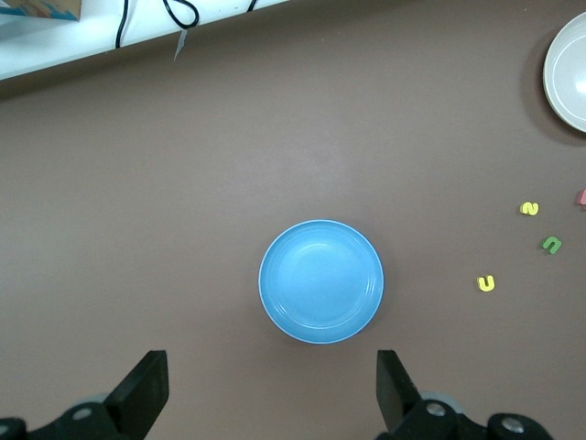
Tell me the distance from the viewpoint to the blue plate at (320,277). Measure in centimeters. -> 57.6 centimeters
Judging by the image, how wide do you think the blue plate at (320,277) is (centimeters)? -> 19.5 centimeters
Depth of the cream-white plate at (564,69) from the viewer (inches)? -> 22.1 inches
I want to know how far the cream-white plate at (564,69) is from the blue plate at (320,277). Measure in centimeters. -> 51.1 centimeters
